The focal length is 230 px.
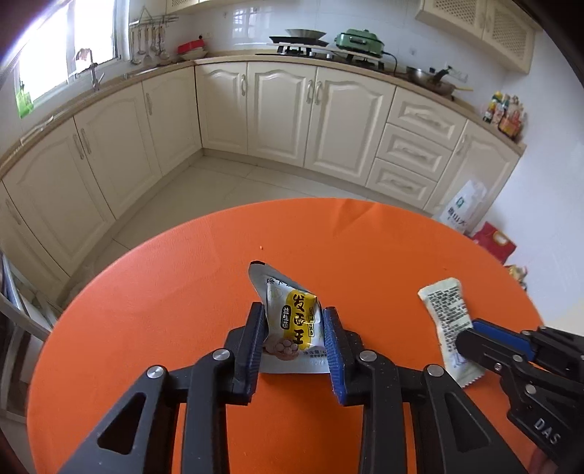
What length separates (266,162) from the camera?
1352mm

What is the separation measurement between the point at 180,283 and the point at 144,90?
1248 millimetres

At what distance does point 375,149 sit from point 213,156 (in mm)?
1071

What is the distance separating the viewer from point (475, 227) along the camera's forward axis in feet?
2.752

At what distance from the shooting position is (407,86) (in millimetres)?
735

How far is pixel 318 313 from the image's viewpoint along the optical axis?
116 mm

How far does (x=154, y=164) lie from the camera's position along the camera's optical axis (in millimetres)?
1088

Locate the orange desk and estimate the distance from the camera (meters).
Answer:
(183, 310), 0.125 meters

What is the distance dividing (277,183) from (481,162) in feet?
3.852

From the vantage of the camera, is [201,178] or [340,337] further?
[201,178]

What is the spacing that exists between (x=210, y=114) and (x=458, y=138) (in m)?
1.401

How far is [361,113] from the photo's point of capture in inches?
36.61

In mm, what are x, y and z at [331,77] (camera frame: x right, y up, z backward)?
(179, 826, -836)

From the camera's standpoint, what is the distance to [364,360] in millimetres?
75

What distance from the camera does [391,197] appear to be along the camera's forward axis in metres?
1.209

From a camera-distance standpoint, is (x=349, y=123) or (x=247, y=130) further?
(x=247, y=130)

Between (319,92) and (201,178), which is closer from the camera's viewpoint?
(319,92)

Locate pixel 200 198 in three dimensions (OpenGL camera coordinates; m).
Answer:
(-0.527, 0.320, -1.224)
